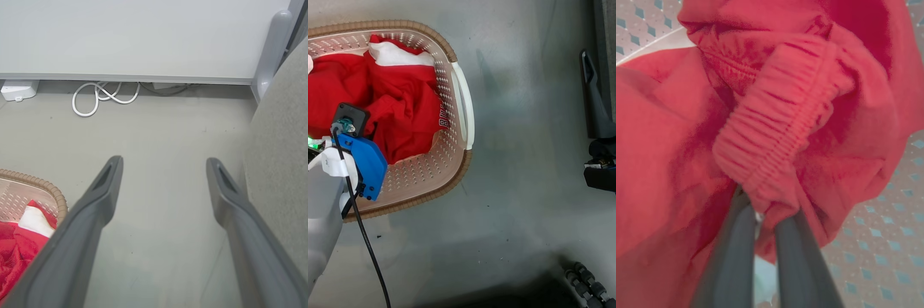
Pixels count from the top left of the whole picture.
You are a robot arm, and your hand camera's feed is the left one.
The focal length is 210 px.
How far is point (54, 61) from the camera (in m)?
0.560
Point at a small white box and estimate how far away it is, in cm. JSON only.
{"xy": [19, 90], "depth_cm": 62.9}
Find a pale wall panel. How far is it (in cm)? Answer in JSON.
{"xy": [107, 34], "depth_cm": 49.7}
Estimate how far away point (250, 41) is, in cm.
48.9
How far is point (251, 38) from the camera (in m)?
0.484
